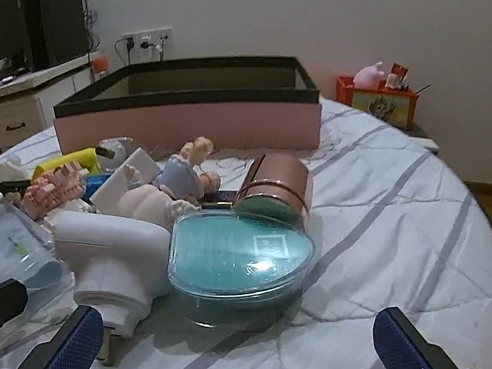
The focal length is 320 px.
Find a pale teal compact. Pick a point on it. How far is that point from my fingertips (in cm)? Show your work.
Where the fingertips would meet: at (238, 307), depth ~ 12.9 cm
Pale teal compact: at (238, 262), depth ~ 14.3 cm
Forward = object depth - fingertip depth = 14.3 - 12.9 = 1.4 cm
Right of the fingertips ~ 0.0 cm
Down from the fingertips ~ -1.7 cm
Straight-line distance = sqrt(forward**2 + right**2 + down**2) = sqrt(1.4**2 + 0.0**2 + (-1.7)**2) = 2.2 cm
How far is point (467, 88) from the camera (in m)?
1.192
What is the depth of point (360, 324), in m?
0.139
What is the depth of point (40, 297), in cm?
15.2
